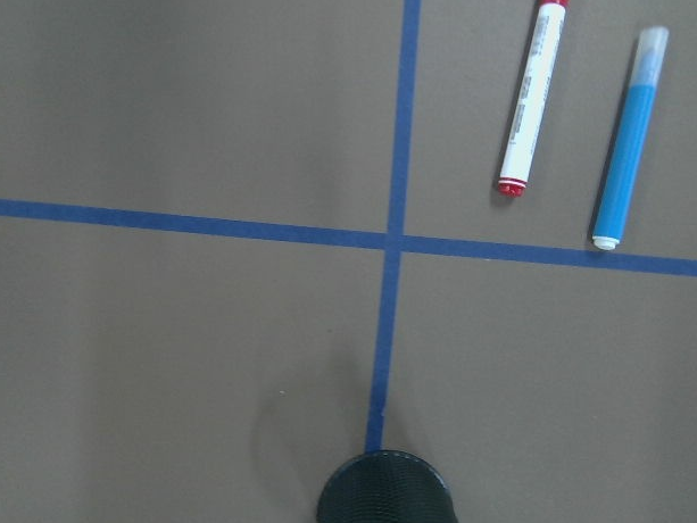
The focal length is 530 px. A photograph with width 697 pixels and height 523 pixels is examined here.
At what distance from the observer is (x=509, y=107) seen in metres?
0.32

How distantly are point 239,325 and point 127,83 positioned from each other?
16.0 centimetres

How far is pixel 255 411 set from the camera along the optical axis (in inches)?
12.52

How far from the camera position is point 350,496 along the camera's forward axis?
28.8cm

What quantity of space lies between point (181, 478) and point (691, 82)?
39.2 centimetres

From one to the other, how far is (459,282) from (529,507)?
5.65 inches

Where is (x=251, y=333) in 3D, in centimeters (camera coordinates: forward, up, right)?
(31.8, -4.3, -5.8)

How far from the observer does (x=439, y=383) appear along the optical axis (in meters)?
0.32

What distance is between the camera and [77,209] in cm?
31.7

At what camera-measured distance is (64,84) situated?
0.32 meters

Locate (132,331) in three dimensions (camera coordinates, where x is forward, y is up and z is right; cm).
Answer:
(31.7, -4.2, -13.0)

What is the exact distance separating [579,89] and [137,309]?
29.8 centimetres

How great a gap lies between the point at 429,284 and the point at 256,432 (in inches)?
5.40

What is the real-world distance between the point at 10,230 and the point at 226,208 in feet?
0.43

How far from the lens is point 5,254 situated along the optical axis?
31.7cm

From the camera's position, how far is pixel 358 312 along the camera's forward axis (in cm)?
31.8

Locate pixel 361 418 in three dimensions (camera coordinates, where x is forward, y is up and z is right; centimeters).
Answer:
(31.8, -9.5, 0.8)

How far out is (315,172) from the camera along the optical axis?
1.042ft
